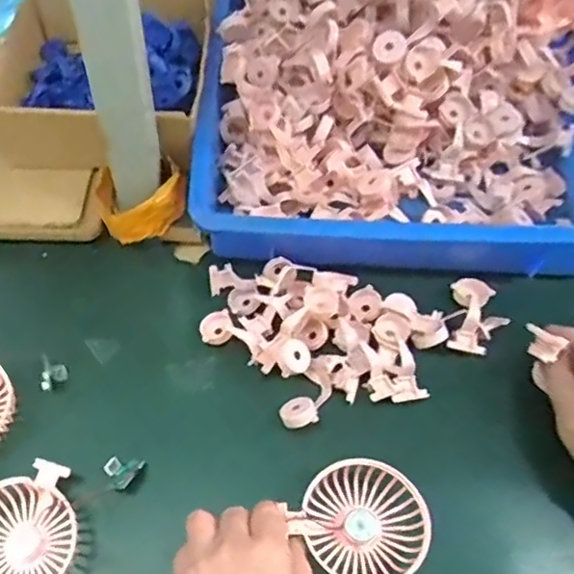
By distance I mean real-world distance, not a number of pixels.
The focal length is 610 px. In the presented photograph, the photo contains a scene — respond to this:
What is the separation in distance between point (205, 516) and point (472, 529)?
0.691 feet

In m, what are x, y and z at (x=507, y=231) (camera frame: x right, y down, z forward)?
(0.173, -0.042, 0.524)

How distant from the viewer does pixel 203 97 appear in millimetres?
584

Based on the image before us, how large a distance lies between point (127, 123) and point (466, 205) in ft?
1.042

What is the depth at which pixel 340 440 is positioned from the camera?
50.2 centimetres

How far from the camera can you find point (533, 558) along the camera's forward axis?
0.460m

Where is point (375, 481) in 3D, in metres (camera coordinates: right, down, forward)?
(0.067, 0.150, 0.469)

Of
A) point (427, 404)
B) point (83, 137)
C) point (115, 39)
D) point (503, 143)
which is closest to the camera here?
point (115, 39)

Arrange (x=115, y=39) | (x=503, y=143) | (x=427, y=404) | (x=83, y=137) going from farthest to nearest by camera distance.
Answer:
1. (x=503, y=143)
2. (x=83, y=137)
3. (x=427, y=404)
4. (x=115, y=39)

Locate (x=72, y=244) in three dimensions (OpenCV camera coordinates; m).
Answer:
(-0.207, -0.042, 0.567)

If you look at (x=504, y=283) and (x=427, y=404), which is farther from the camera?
(x=504, y=283)

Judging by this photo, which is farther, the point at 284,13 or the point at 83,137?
the point at 284,13

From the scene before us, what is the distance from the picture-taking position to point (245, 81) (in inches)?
22.98

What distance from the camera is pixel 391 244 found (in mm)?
530

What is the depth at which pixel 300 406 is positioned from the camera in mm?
487

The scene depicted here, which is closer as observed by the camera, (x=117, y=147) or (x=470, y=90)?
(x=117, y=147)

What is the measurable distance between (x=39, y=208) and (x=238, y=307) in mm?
219

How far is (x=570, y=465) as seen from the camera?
0.473 metres

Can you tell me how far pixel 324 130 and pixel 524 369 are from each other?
26.8 cm

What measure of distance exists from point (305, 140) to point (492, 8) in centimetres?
18.7

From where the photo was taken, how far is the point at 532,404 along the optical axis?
0.499m

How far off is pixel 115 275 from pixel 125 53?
0.695 ft

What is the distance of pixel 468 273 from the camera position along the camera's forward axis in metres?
0.584
